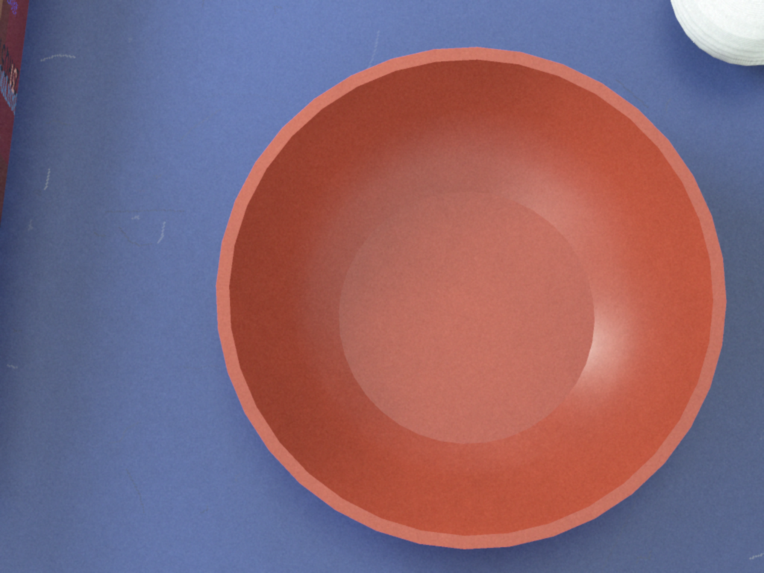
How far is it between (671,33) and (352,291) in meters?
0.103

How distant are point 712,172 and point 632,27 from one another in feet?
0.138

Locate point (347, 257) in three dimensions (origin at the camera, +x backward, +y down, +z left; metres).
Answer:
(-0.622, -0.007, 0.008)

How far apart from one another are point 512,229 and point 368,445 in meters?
0.065

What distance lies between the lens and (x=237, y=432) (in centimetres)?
61.9

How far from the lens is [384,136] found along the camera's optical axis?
24.20 inches

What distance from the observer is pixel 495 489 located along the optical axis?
0.603 m

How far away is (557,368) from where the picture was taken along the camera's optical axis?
0.618 m

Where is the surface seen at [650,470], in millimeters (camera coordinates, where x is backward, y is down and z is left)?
(-582, 42, -61)

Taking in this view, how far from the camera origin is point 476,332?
0.619 m

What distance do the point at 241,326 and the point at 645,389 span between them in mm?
97

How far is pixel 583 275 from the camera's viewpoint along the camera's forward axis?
622 mm

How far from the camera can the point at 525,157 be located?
620mm

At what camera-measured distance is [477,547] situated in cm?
57.9

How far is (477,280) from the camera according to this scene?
0.622 m

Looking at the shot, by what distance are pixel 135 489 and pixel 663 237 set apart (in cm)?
14.1

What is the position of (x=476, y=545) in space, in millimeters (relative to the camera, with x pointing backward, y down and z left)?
(-579, 59, -21)

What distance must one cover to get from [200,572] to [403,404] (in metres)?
0.063
